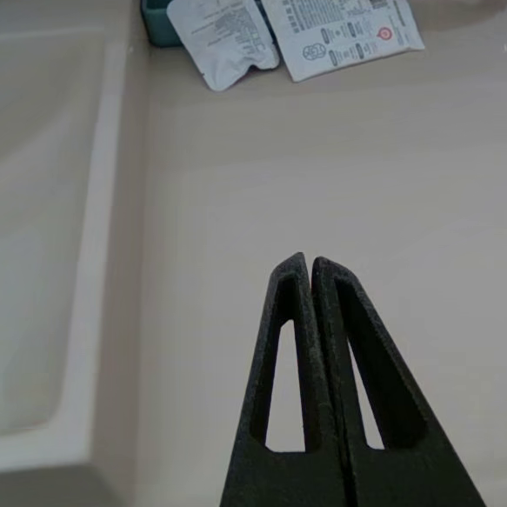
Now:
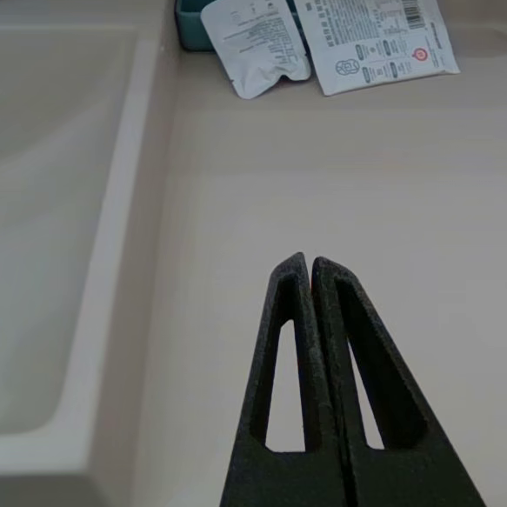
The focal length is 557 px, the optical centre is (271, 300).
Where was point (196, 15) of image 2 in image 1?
[163, 11]
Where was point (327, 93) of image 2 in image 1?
[296, 79]
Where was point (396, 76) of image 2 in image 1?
[363, 56]
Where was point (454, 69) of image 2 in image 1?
[419, 45]
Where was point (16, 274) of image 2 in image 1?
[9, 280]
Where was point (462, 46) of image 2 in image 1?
[425, 21]
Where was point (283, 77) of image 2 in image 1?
[253, 67]
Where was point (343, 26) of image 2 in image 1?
[307, 11]
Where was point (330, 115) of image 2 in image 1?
[303, 100]
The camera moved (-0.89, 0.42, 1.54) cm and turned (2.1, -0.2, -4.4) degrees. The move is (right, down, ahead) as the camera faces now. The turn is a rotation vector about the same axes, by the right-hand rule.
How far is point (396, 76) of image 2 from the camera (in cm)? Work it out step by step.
Same point in image 1: (363, 56)
Lens distortion: small
Without the rotation = (363, 56) rotated by (-2.1, 0.2, 4.4) degrees = (381, 87)
Disparity in x = 381 - 396 = -15 px
Pixels from centre = 381 - 271 = 110 px
Depth = (focal length * move right - pixels from centre * move ahead) / disparity = (557 * (-0.89) - 110 * 1.54) / (-15) = (-495.73 - 169.4) / (-15) = -665.13 / (-15) = 44.3 cm
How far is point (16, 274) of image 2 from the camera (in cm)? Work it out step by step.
Same point in image 1: (9, 280)
Lens distortion: small
Without the rotation = (9, 280) rotated by (-2.1, 0.2, 4.4) degrees = (13, 281)
Disparity in y = 281 - 274 = 7 px, too small to triangulate
Estimated depth: about 37.6 cm
